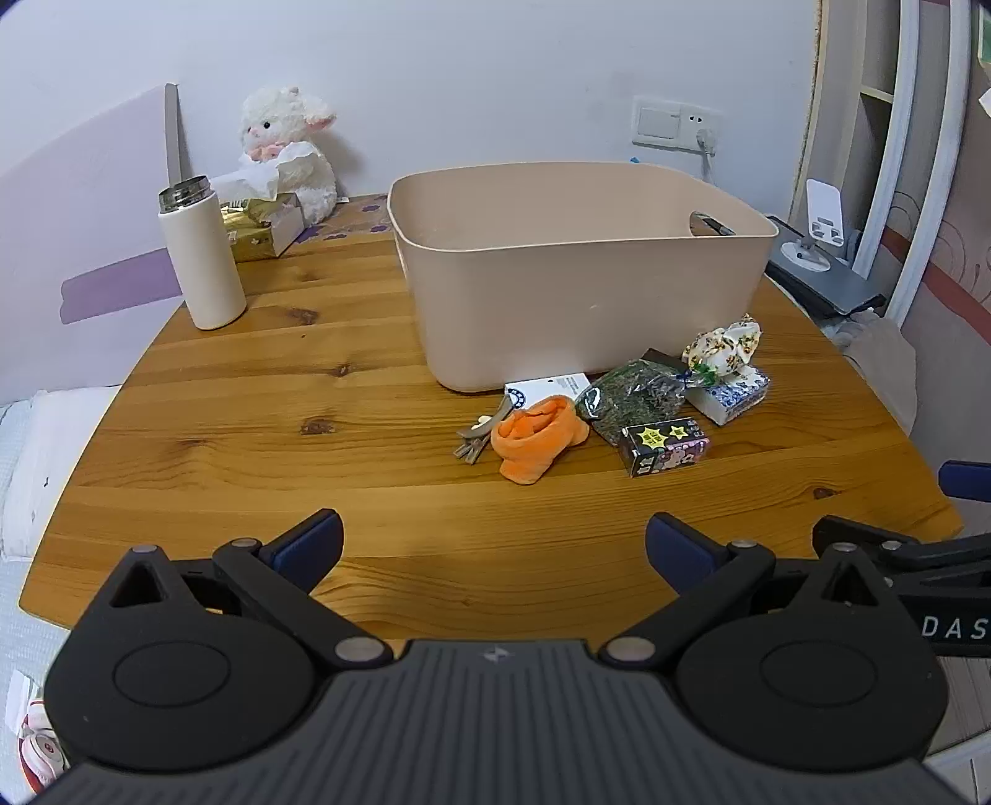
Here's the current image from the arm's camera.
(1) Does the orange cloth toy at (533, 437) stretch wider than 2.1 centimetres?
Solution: Yes.
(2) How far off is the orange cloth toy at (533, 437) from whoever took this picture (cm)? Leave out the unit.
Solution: 26.5
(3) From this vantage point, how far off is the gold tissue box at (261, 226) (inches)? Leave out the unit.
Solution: 20.1
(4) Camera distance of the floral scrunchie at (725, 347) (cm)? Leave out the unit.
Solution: 28.4
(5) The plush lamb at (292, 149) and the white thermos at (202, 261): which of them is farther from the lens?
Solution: plush lamb
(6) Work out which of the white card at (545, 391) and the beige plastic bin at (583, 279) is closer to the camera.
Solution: beige plastic bin
